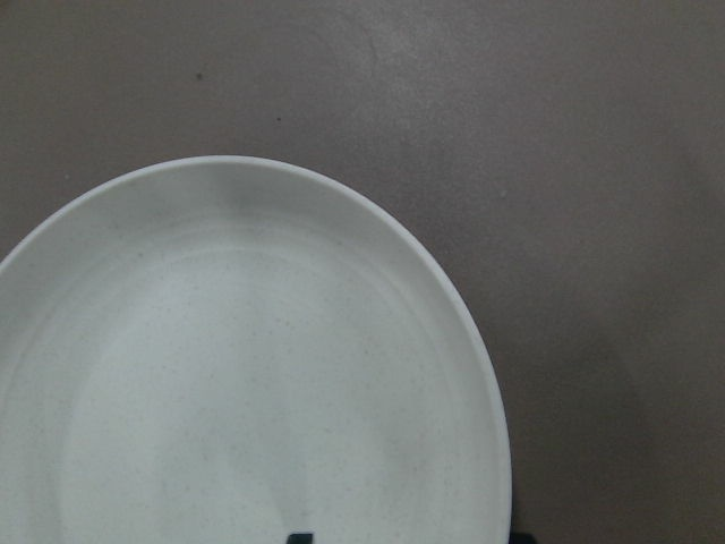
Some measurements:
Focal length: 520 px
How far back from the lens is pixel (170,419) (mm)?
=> 191 millimeters
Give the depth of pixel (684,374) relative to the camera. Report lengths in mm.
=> 162 millimeters
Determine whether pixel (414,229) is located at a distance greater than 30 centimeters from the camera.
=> no
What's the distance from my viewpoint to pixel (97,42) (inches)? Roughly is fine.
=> 9 inches
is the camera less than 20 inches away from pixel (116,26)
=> yes
